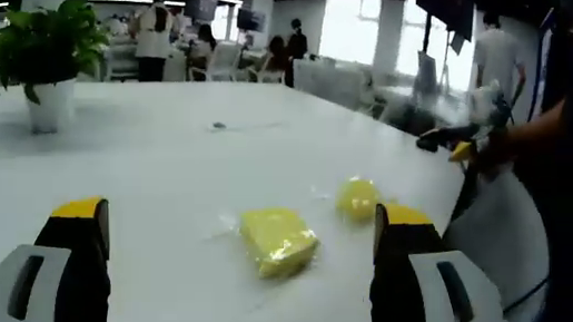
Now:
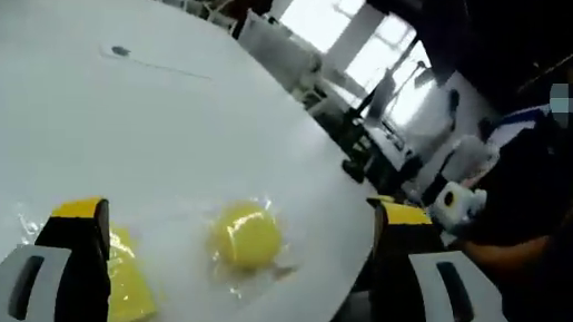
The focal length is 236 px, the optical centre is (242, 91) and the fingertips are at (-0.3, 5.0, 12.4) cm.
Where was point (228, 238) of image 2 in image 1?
[351, 203]
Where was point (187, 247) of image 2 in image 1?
[325, 217]
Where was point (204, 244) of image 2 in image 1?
[334, 211]
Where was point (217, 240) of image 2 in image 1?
[343, 206]
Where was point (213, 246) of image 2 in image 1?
[341, 210]
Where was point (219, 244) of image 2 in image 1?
[345, 208]
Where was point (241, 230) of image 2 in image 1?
[358, 197]
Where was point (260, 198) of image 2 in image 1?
[363, 178]
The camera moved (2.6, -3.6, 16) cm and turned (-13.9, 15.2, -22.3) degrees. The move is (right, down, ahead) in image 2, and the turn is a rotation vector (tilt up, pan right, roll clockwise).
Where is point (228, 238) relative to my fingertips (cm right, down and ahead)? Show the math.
Match in image 1: (351, 203)
Lens distortion: significant, but it mostly cancels in the depth
With the camera's turn undone = (351, 203) rotated by (13.9, -15.2, 22.3) degrees = (245, 152)
Shift in y = 152 - 238 = -86 px
Pixels from centre = 152 - 91 = 61 px
Depth = (focal length * move down - pixels from centre * move ahead) / shift = (236 * (-3.6) - 61 * 16) / (-86) = (-849.6 - 976) / (-86) = -1825.6 / (-86) = 21.2 cm
Right of the camera: about -1.5 cm
Down from the camera: about 15.3 cm
From the fingertips = (right, down, depth) - fingertips = (-1.5, 15.3, 21.2) - (-0.3, 5.0, 12.4) = (-1.2, 10.3, 8.8) cm
Would closing now pinch that exact spot? no
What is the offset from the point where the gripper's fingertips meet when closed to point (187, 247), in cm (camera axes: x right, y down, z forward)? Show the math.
Match in image 1: (325, 217)
Lens distortion: significant, but it mostly cancels in the depth
With the camera's turn undone = (325, 217) rotated by (13.9, -15.2, 22.3) degrees = (220, 157)
Shift in y = 157 - 247 = -90 px
Pixels from centre = 157 - 91 = 66 px
Depth = (focal length * move down - pixels from centre * move ahead) / shift = (236 * (-3.6) - 66 * 16) / (-90) = (-849.6 - 1056) / (-90) = -1905.6 / (-90) = 21.2 cm
Right of the camera: about -6.0 cm
Down from the camera: about 17.0 cm
From the fingertips = (right, down, depth) - fingertips = (-6.0, 17.0, 21.2) - (-0.3, 5.0, 12.4) = (-5.7, 12.0, 8.8) cm
Would closing now pinch that exact spot? no
